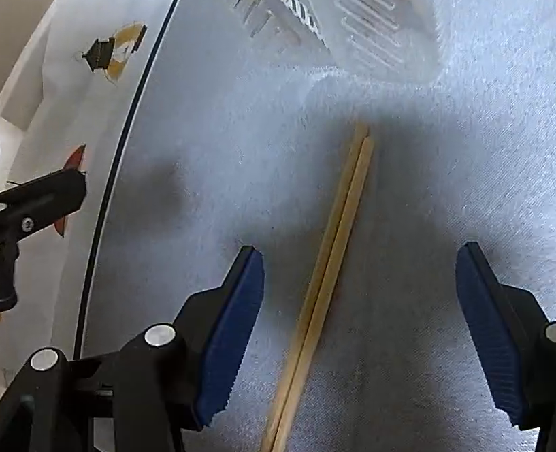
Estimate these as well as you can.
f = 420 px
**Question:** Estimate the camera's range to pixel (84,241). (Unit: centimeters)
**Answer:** Roughly 29.5 cm.

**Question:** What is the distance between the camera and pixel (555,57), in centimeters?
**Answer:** Estimated at 19.1 cm.

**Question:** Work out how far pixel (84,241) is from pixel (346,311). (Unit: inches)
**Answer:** approx 7.9 in

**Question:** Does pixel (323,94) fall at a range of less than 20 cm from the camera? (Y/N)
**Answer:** N

